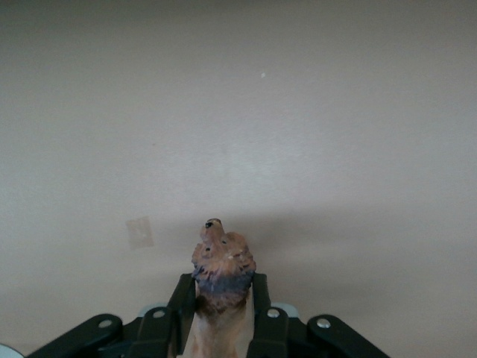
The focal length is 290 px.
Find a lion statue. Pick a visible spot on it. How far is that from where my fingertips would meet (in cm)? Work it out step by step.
Where the fingertips would meet: at (222, 291), depth: about 16.4 cm
Lion statue: at (222, 272), depth: about 13.7 cm
Forward = object depth - fingertip depth = 13.7 - 16.4 = -2.7 cm
Right of the fingertips: about 0.2 cm
Down from the fingertips: about -1.9 cm
Straight-line distance = sqrt(forward^2 + right^2 + down^2) = sqrt((-2.7)^2 + 0.2^2 + (-1.9)^2) = 3.3 cm
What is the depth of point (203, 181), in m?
0.275
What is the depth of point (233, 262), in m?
0.140
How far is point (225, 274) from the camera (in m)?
0.137
